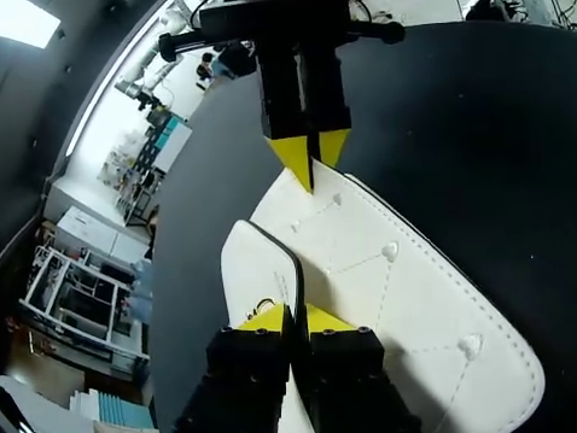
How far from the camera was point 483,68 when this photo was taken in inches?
5.70

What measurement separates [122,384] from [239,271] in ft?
11.994

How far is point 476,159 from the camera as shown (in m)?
0.133

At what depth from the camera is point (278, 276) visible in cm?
14.7

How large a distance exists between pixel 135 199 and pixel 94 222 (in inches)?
42.50

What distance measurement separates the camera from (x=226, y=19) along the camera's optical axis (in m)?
0.102

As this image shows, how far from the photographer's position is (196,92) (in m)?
4.646

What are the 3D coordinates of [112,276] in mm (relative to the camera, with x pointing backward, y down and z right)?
(-3745, 1083, -3185)

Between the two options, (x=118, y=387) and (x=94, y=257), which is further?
(x=94, y=257)

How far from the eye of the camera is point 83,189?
14.578 feet

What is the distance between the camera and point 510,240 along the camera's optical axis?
0.325 ft

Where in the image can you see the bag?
(403, 293)

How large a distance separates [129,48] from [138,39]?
10.55 inches

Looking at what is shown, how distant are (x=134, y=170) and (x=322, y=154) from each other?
5778 millimetres

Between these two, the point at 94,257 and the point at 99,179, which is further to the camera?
the point at 99,179

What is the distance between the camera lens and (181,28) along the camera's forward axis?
1.162 m

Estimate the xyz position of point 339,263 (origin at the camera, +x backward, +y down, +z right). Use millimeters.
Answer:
(-134, 25, 28)

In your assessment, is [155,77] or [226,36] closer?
[226,36]
